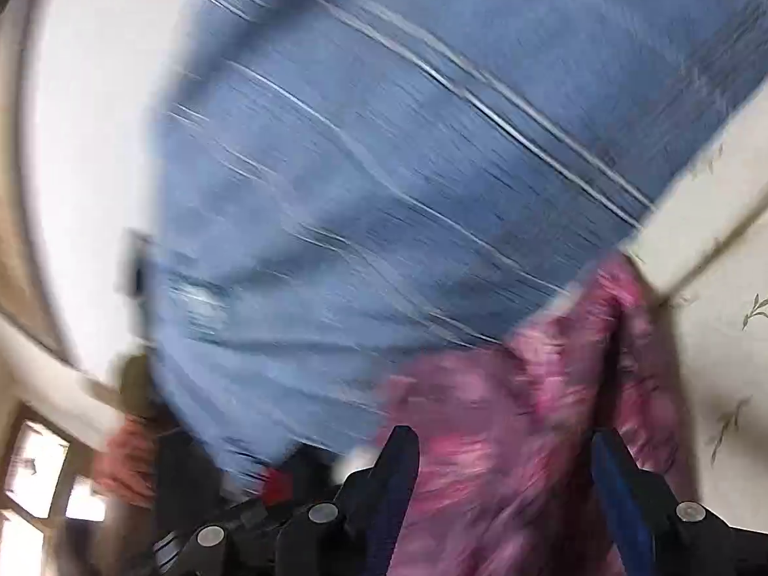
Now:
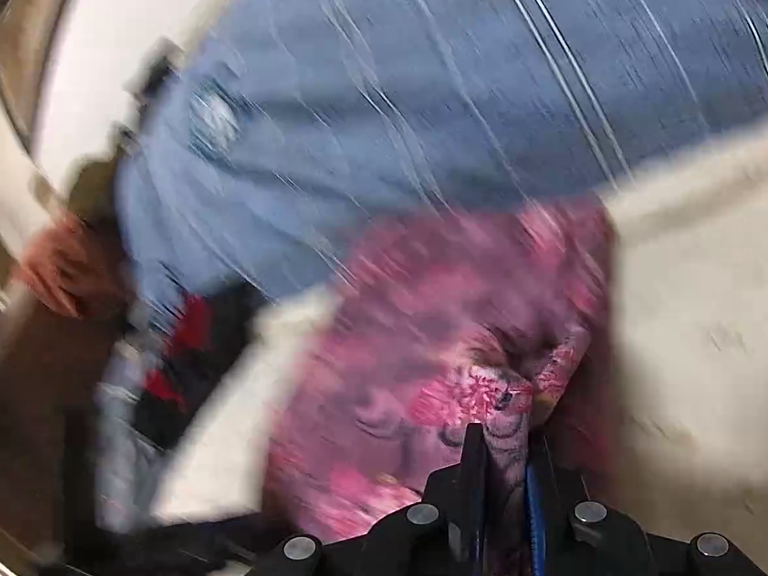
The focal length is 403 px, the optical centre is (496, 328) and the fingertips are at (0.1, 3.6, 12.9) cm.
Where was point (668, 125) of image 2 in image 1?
[661, 112]
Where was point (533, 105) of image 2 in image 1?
[487, 173]
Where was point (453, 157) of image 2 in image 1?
[432, 268]
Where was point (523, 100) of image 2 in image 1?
[473, 172]
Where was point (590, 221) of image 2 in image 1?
[624, 285]
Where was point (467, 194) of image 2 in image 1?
[471, 303]
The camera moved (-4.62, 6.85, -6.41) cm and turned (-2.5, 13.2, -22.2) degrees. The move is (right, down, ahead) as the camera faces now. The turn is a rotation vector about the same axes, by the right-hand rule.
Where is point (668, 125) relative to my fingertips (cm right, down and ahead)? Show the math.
Same point in image 1: (661, 112)
Lens distortion: too large to triangulate
Estimated depth ≈ 25.4 cm
Right of the camera ≈ 12.9 cm
Down from the camera ≈ -15.2 cm
Offset = (right, down, depth) - fingertips = (12.9, -15.2, 25.4) - (0.1, 3.6, 12.9) = (12.8, -18.8, 12.5) cm
Between the fingers? no
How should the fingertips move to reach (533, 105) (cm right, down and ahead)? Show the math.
Same point in image 1: (487, 173)
Lens distortion: noticeable, but triangulation still works here
With the camera's turn undone = (487, 173) rotated by (2.5, -13.2, 22.2) degrees = (459, 141)
Disparity in x = 459 - 533 = -74 px
Pixels from centre = 459 - 496 = -37 px
Depth = (focal length · move right - pixels from centre · move ahead) / disparity = (403 · (-4.62) - (-37) · (-6.41)) / (-74) = (-1861.86 - 237.17) / (-74) = -2099.03 / (-74) = 28.4 cm
Right of the camera ≈ 2.9 cm
Down from the camera ≈ -17.7 cm
Offset = (right, down, depth) - fingertips = (2.9, -17.7, 28.4) - (0.1, 3.6, 12.9) = (2.8, -21.3, 15.5) cm
Between the fingers? no
